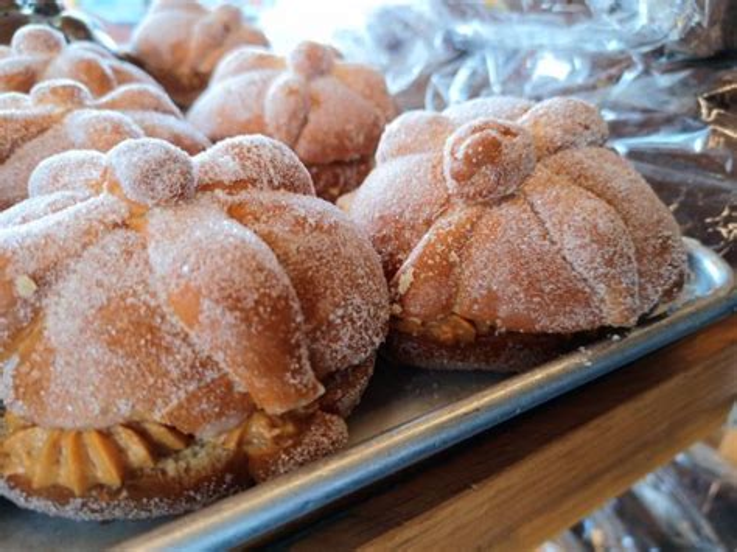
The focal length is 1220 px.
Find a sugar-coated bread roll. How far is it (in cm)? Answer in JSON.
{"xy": [300, 109], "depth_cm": 61.4}
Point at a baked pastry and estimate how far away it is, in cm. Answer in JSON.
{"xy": [512, 232], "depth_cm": 47.7}
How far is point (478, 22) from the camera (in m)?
0.75
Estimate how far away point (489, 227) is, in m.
0.48
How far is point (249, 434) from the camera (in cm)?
42.5
